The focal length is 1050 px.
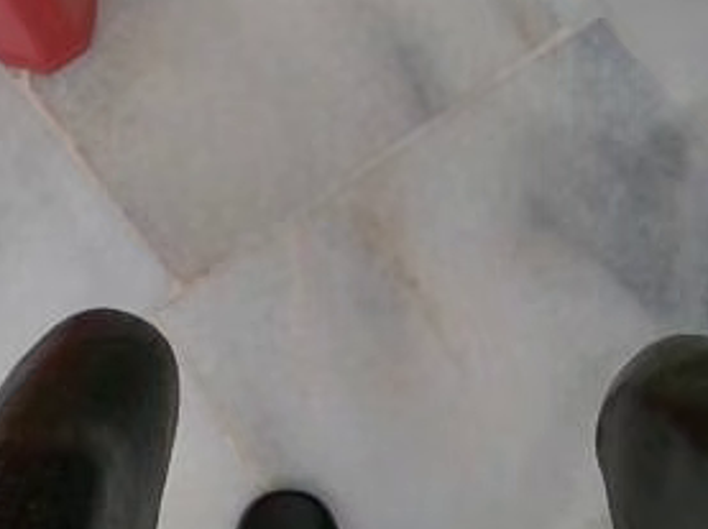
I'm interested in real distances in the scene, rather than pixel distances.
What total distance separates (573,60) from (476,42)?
0.066 meters

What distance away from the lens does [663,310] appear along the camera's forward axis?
0.679 meters

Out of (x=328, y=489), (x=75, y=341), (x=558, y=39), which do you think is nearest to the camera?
(x=75, y=341)

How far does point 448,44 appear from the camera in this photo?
27.38 inches

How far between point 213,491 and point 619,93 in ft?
1.223

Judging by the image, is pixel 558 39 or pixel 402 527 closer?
pixel 402 527

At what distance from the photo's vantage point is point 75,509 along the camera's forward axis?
6.8 cm

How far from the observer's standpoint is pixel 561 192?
0.685 metres

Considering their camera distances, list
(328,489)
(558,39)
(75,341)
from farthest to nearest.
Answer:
1. (558,39)
2. (328,489)
3. (75,341)

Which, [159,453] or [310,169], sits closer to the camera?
[159,453]

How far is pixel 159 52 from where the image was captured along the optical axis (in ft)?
2.218

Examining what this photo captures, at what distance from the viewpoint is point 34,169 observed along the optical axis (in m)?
0.656

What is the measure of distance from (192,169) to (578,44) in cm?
27.0

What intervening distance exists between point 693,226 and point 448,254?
16.5cm

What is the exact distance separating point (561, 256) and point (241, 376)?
221mm

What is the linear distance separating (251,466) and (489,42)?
0.319m

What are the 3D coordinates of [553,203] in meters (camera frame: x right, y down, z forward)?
(0.129, -0.040, 0.683)

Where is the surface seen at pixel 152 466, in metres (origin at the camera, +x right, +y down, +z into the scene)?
(-0.019, 0.019, 0.093)

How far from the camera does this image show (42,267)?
2.119 ft

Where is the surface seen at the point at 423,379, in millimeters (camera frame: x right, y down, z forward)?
(43, 73, 655)

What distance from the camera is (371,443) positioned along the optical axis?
0.646m

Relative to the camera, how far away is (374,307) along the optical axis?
2.166 ft
